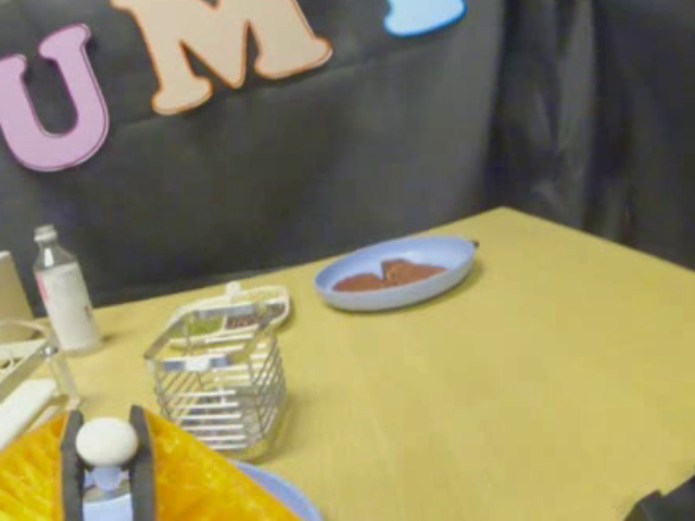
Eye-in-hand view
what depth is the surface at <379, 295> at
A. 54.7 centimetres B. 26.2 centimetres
A

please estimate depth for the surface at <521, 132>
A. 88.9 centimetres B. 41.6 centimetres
A

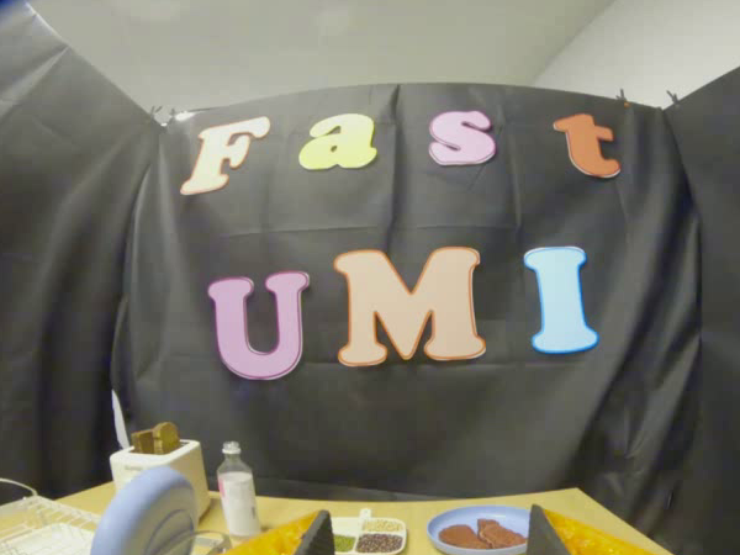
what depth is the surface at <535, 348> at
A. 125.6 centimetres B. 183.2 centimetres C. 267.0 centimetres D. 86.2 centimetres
D

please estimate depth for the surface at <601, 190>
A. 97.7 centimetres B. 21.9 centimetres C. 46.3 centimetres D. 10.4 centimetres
A

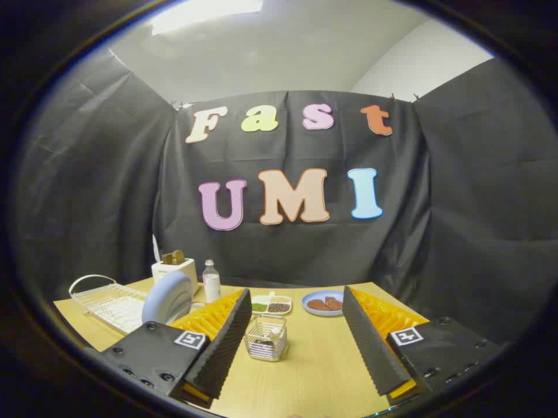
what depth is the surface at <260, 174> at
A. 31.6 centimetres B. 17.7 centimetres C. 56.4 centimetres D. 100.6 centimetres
D

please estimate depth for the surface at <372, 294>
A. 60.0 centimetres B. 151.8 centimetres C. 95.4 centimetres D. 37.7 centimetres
A

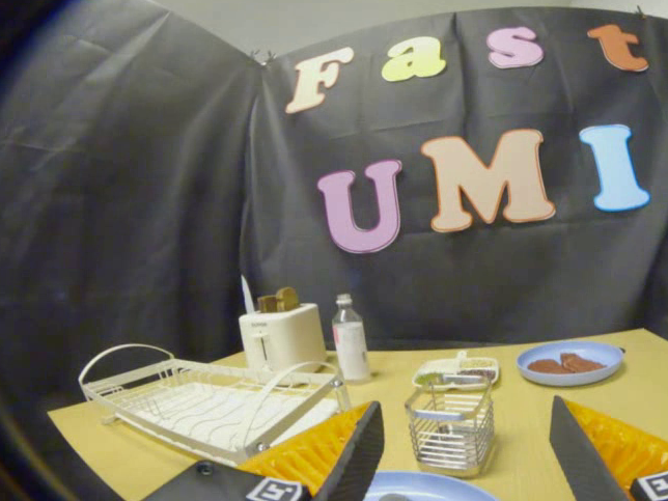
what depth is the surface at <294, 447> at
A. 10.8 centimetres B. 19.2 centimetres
A

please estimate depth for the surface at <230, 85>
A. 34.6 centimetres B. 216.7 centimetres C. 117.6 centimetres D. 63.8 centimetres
C

